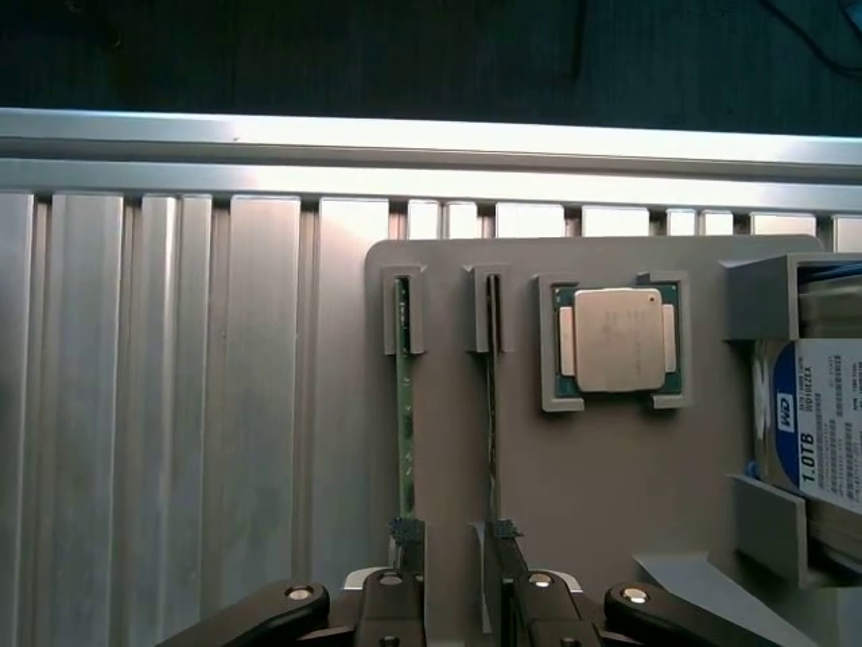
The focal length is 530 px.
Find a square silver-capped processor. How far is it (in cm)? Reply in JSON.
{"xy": [617, 322], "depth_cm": 22.0}
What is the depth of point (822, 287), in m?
0.191
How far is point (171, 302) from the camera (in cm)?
23.6
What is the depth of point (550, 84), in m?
1.129
